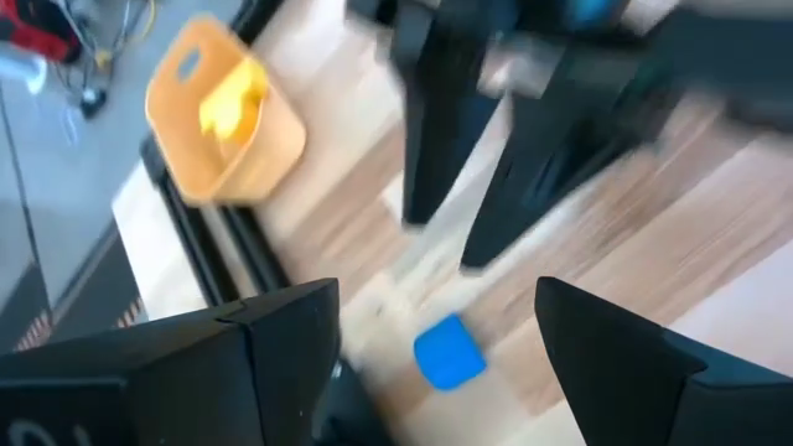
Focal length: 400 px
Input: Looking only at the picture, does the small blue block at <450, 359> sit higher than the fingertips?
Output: no
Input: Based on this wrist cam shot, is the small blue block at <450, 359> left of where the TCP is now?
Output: no
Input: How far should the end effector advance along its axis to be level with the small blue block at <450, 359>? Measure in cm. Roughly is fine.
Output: 10
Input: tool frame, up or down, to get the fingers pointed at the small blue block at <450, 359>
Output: down
